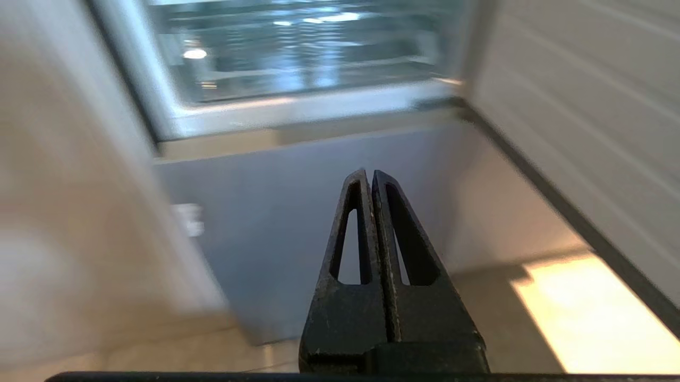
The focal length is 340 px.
Distance, the surface at (145, 347) to the surface at (43, 194)?
(A) 26.6 inches
(B) 54.6 inches
Answer: A
Would the surface at (111, 44) be farther from the viewpoint than the surface at (604, 307)?
(A) Yes
(B) No
Answer: B
I'd like the distance from the camera to the surface at (127, 146).
(A) 24.8 inches
(B) 16.2 inches
(C) 6.9 inches
(D) 10.6 inches
Answer: A
How far away does the surface at (128, 112) sit from the point where this was shot?
(A) 4.1 inches
(B) 7.3 inches
(C) 13.0 inches
(D) 23.1 inches
Answer: D
The surface at (43, 194) and the surface at (145, 347): which of them is farther from the lens?
(A) the surface at (43, 194)
(B) the surface at (145, 347)
Answer: B
distance camera the surface at (108, 183)
(A) 15.8 inches
(B) 26.6 inches
Answer: B
Please give distance of the surface at (111, 44) from the surface at (127, 146).
(A) 4.7 inches
(B) 7.4 inches
(C) 11.7 inches
(D) 2.9 inches
Answer: B
